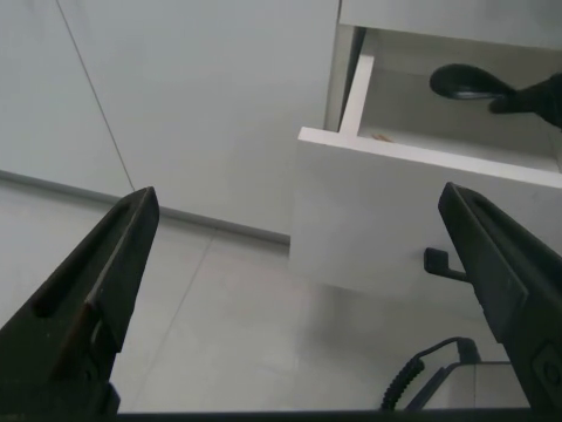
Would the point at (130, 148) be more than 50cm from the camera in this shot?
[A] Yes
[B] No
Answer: A
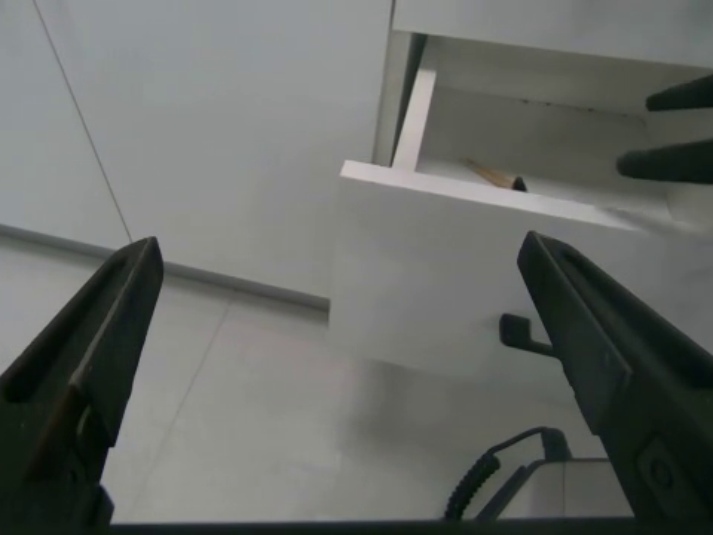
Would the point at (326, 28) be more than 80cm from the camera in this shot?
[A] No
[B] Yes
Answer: A
